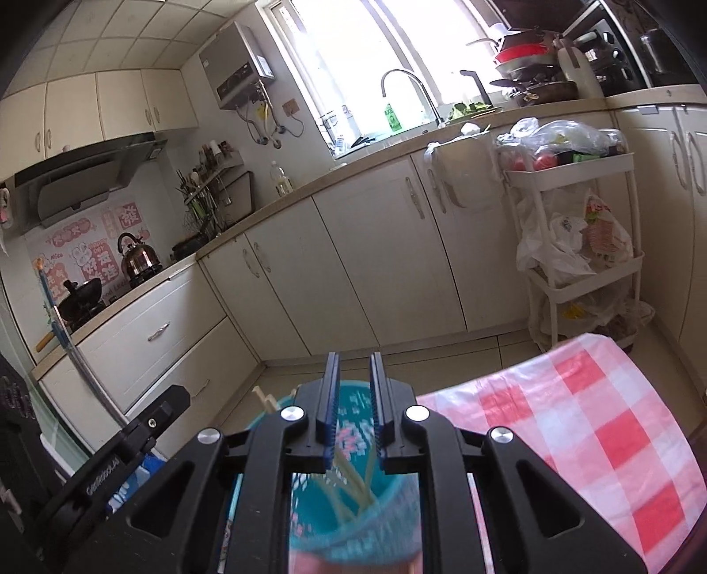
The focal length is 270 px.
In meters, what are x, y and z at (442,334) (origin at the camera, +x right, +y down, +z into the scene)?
(0.343, 0.154, 1.023)

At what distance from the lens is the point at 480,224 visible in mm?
763

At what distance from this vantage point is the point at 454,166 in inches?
23.60

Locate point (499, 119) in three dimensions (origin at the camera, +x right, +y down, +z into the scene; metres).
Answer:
(0.416, -0.510, 0.584)

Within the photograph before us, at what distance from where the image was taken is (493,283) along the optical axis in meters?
0.841

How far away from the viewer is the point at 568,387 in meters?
0.237

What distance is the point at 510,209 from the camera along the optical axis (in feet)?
2.295

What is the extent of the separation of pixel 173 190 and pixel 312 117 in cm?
113.6

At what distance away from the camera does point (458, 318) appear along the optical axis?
963 mm

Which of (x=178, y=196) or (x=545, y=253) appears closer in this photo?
(x=545, y=253)

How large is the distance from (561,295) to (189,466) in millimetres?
723

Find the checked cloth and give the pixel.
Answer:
(575, 424)

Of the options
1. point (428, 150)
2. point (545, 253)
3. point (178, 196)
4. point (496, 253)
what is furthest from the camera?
point (178, 196)

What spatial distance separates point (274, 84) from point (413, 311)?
146.6 centimetres

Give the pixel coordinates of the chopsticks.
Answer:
[349,481]

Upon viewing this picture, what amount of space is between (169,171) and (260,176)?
78.5 cm

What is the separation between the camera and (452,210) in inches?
30.60

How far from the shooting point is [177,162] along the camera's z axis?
4.884 ft

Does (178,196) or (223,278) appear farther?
(178,196)
